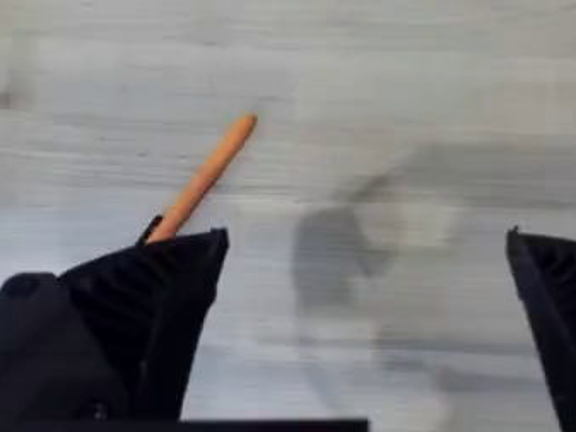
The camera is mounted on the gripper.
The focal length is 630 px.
**Tell me how far into the scene point (96, 75) sits, measured from the camera.**
401 mm

**Estimate the camera's range to point (470, 328).**
370 mm

**What's the camera's distance to point (317, 183)?**
382 mm

**I want to know how far point (352, 238) is from the camera.**
380 mm

**Let me know the depth of point (221, 344).**
394 mm

**Give me the depth of point (363, 385).**
381 mm

